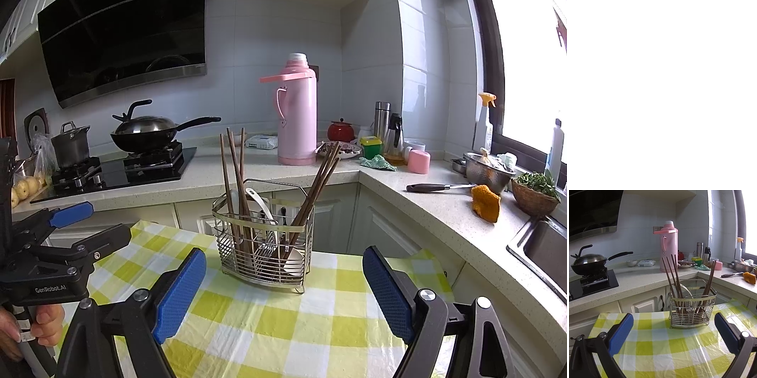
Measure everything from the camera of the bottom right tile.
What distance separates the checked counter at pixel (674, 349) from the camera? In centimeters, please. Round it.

About 27 centimeters.

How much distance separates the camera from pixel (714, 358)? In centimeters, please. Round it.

About 21 centimeters.

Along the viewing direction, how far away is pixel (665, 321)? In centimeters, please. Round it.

About 39 centimeters.

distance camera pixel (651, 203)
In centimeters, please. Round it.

About 85 centimeters.

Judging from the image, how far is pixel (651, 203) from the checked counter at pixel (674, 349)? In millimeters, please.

About 1304 millimeters.

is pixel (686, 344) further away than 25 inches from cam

No.

